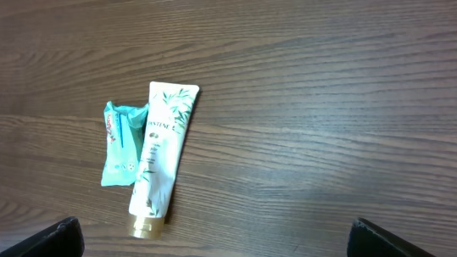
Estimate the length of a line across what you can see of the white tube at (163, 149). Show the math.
Actual span ≈ 20.7 cm
Edges: (148, 237), (175, 84)
Span in the image = sqrt((175 - 148)^2 + (237 - 84)^2) = 155 px
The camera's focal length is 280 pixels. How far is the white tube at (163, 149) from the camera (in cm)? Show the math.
Depth = focal length * actual span / span in the image = 280 * 20.7 / 155 = 37.4 cm
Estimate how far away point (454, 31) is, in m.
0.302
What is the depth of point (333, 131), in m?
0.332
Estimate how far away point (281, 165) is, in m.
0.347
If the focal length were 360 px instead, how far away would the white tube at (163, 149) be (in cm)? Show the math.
Depth = focal length * actual span / span in the image = 360 * 20.7 / 155 = 48.1 cm
